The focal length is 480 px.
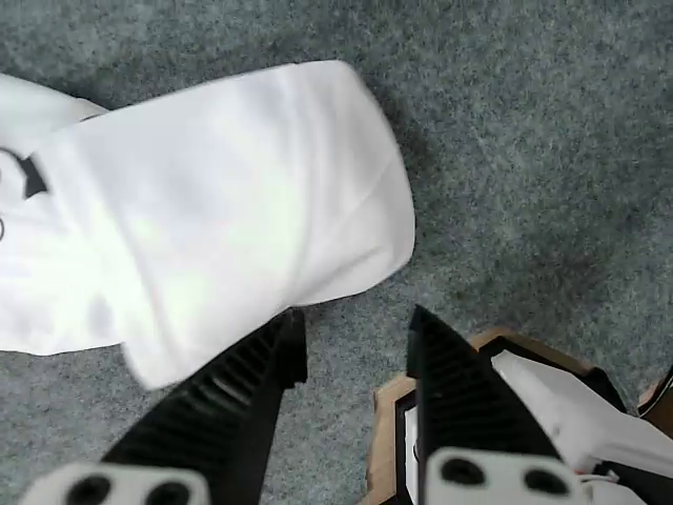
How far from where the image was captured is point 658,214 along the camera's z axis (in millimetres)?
243

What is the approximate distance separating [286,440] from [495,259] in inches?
5.73

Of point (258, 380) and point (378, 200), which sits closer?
point (258, 380)

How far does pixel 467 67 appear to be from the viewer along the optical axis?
224 millimetres

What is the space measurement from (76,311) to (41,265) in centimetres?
2.6

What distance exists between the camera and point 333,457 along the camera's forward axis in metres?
0.26

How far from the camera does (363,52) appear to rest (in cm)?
22.0

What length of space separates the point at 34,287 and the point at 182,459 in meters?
0.17

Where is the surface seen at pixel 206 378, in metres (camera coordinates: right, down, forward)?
(-0.025, 0.028, 0.102)

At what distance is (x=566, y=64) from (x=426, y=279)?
4.77 inches

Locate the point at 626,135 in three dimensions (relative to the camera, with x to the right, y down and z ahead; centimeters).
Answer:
(14.8, -5.5, 23.5)

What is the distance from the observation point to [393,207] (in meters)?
0.23

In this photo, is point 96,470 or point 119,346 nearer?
point 96,470

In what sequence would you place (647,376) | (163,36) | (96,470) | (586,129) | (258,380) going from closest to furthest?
(96,470), (258,380), (163,36), (586,129), (647,376)

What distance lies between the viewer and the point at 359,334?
0.25 metres

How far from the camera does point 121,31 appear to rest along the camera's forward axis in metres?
0.21

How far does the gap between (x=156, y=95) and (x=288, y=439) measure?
0.607ft

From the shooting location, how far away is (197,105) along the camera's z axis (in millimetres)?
205

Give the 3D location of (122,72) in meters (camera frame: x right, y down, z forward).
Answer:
(-0.089, -0.078, 0.212)

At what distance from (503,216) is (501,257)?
2.1 centimetres

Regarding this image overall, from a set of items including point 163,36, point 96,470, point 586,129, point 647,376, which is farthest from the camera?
point 647,376

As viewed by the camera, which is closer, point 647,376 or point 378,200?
point 378,200

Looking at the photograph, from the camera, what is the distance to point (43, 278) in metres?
0.21
